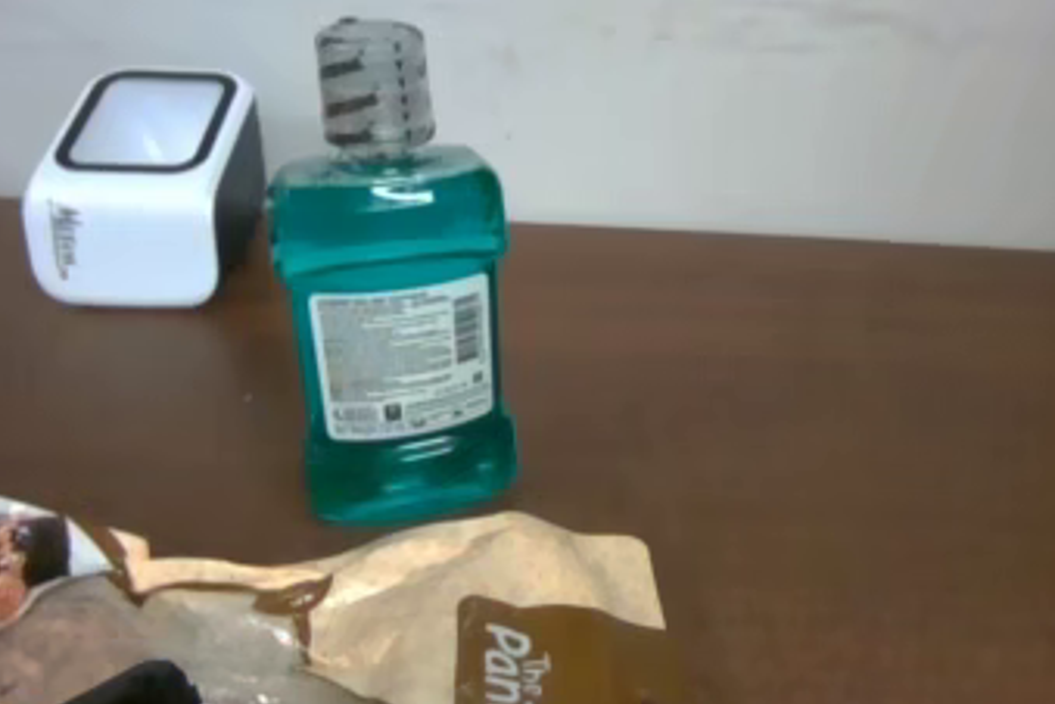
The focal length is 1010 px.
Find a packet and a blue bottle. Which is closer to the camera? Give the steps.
Packet: at (446, 699), depth ≈ 27.0 cm
Blue bottle: at (390, 238), depth ≈ 31.9 cm
Compare the depths: 27.0 < 31.9
Answer: packet
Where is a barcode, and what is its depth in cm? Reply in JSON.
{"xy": [474, 300], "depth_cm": 34.5}
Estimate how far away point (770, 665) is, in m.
0.325
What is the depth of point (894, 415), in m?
0.460
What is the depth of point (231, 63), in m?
0.584
